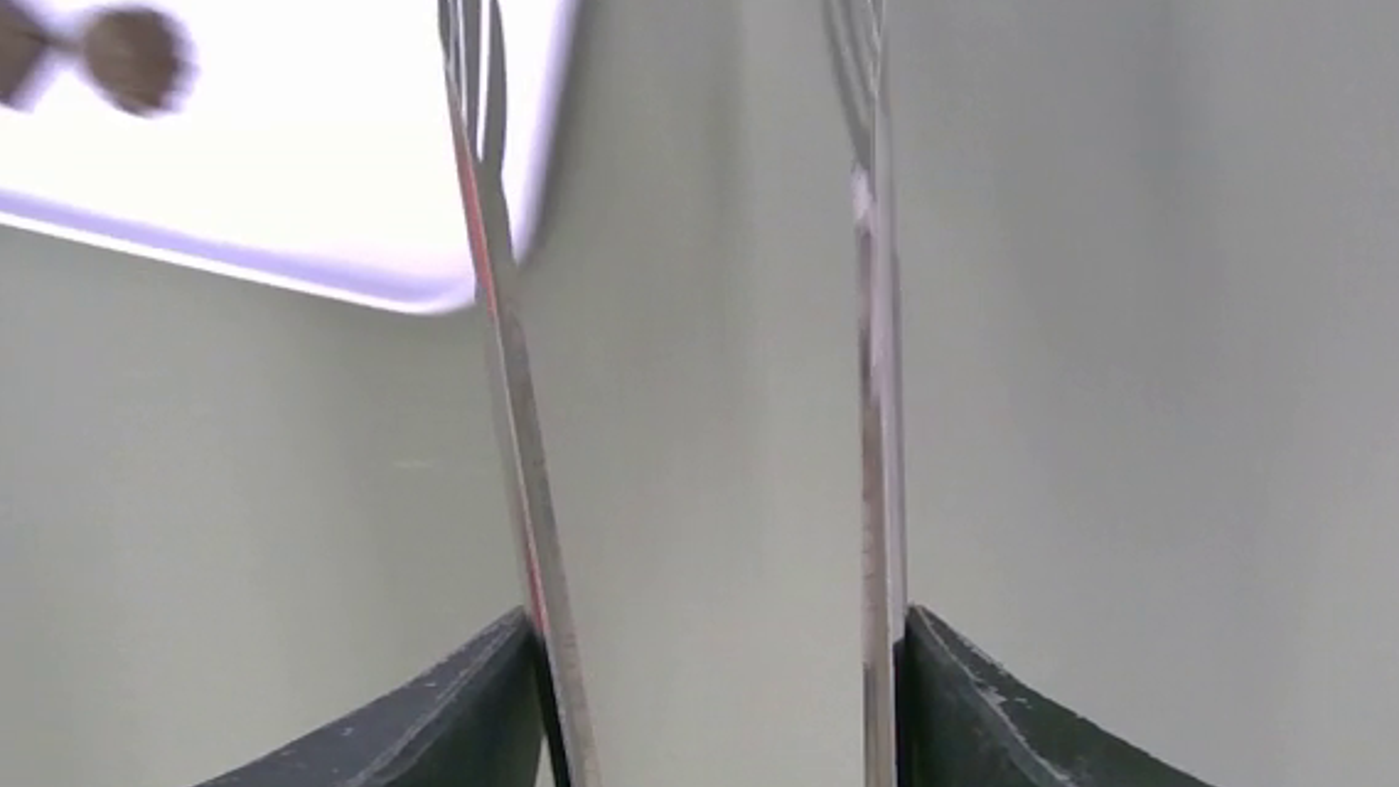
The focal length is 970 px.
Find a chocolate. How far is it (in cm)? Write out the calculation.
Location: (133, 47)
Endpoints: (133, 8), (133, 111)
Span in the image = 111 - 8 = 103 px
Real span: about 2.9 cm
Depth = focal length * real span / span in the image = 970 * 2.9 / 103 = 27.3 cm
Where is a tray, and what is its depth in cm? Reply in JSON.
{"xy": [296, 175], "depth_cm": 28.5}
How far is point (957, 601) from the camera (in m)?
0.311
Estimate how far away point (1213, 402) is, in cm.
29.6
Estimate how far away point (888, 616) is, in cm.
31.2
